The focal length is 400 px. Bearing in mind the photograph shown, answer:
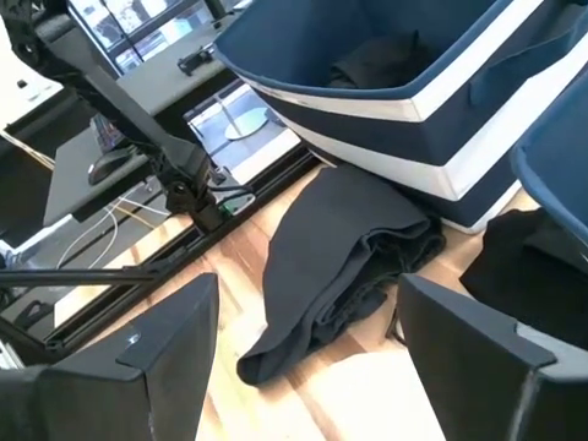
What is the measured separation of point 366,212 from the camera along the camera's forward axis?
1.436 ft

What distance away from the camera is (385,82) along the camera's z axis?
1.723 feet

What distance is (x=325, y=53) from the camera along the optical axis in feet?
2.158

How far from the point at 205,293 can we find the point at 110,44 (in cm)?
382.7

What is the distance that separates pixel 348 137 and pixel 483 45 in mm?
162

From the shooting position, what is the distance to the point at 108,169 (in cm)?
101.5

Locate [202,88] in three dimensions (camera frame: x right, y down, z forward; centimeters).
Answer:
(-23.0, -33.1, 99.0)

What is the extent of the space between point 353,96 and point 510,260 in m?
0.225

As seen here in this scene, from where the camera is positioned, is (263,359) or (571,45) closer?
(571,45)

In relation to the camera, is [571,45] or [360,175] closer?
[571,45]

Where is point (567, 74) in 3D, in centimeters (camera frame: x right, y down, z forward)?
(27.5, -14.7, 40.7)

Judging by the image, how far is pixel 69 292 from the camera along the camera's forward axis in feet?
2.548

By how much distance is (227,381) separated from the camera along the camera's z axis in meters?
0.487

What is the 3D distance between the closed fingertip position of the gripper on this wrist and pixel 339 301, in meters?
0.338

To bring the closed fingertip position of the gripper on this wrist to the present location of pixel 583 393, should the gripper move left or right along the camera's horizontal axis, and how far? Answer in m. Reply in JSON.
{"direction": "right", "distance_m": 0.031}

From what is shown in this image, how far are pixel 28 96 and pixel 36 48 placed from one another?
9.551 feet

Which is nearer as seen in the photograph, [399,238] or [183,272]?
[399,238]

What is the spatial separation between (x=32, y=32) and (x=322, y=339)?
505mm

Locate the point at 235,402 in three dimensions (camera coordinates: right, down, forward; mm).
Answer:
(-69, 213, 461)

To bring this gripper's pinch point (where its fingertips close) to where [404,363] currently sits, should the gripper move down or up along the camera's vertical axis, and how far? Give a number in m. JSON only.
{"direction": "down", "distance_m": 0.126}

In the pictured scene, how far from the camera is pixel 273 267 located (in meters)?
0.482

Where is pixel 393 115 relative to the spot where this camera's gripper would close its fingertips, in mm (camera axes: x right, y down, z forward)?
(75, -104, 218)

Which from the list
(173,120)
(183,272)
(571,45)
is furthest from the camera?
(173,120)

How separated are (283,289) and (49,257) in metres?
3.350

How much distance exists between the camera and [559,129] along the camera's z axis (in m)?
0.218

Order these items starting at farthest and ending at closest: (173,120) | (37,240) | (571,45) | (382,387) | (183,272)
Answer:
1. (37,240)
2. (173,120)
3. (183,272)
4. (382,387)
5. (571,45)

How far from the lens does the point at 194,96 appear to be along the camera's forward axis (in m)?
0.989
